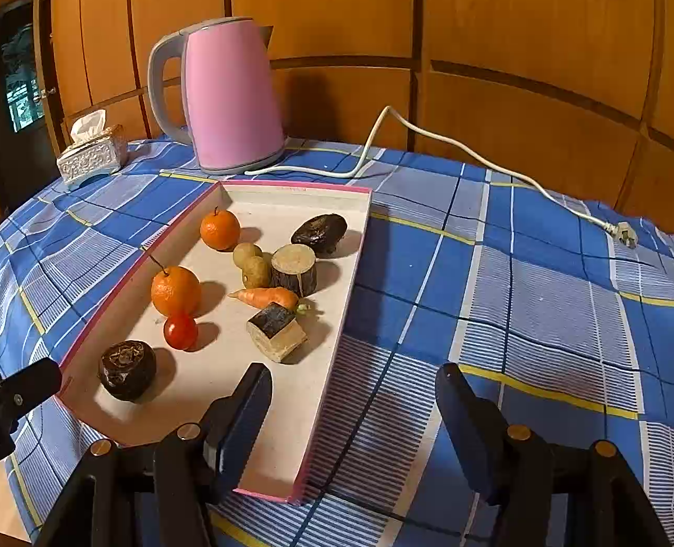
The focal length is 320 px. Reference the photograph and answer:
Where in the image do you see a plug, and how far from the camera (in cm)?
(626, 234), 29.2 cm

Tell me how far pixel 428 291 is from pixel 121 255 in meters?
0.336

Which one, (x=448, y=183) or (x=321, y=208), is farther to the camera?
(x=448, y=183)

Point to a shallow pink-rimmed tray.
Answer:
(355,252)

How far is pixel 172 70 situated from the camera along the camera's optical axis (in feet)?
1.984

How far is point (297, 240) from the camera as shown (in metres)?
0.275

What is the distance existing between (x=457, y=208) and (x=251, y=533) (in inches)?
14.80

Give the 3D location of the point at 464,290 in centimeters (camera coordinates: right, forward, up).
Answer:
(10.9, 26.0, -1.4)

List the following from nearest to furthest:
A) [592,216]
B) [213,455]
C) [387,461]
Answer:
[213,455]
[387,461]
[592,216]

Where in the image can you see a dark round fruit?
(126, 369)

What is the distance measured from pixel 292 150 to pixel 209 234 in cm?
28.8

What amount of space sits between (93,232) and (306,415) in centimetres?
42.6

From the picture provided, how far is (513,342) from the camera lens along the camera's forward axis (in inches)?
8.42

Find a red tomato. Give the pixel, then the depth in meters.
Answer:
(180,331), 0.199 meters

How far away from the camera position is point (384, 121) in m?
0.498

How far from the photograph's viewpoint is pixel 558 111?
35.5cm

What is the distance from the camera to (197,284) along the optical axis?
0.768ft

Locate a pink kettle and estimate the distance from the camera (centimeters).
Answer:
(230, 96), 37.9 centimeters

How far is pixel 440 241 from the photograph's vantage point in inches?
12.29

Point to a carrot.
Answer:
(265, 297)

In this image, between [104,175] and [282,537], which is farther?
[104,175]

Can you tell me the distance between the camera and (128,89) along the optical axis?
2.241ft

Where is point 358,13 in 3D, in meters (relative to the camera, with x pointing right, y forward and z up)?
(0.029, 0.390, 0.420)
